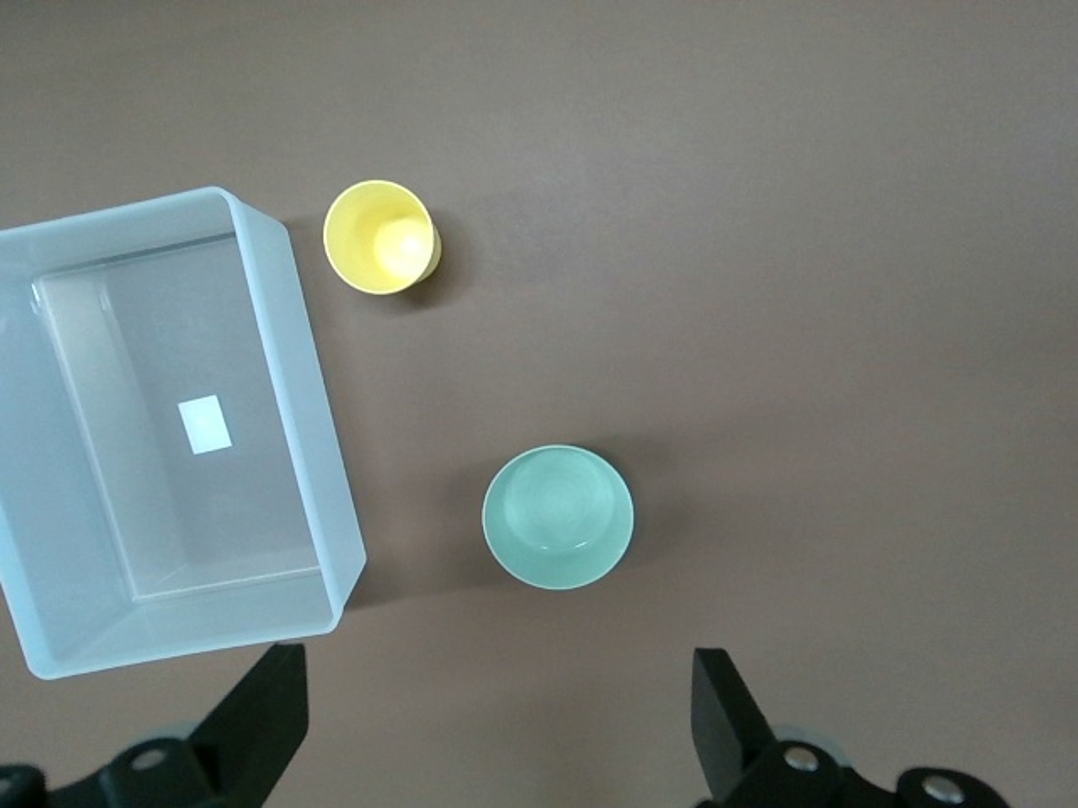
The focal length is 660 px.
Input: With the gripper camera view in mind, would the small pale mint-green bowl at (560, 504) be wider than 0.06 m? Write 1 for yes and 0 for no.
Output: 1
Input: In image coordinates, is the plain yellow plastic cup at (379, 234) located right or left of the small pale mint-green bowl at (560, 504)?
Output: left
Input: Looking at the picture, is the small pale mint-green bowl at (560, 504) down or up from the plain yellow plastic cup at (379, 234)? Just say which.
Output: down
